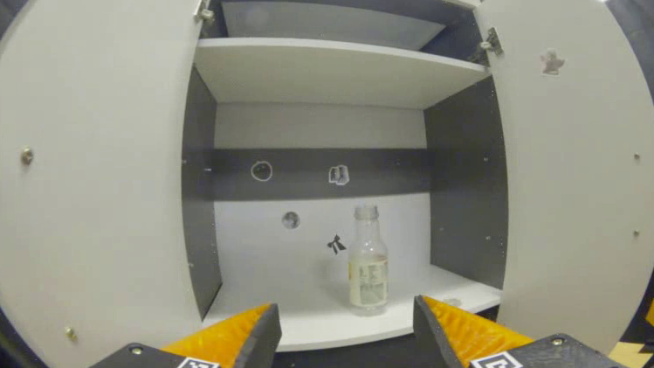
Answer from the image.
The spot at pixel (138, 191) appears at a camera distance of 0.209 metres.
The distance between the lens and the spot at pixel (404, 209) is 0.659 metres.
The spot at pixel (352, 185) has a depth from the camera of 0.639 metres.
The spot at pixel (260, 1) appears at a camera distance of 0.416 metres.
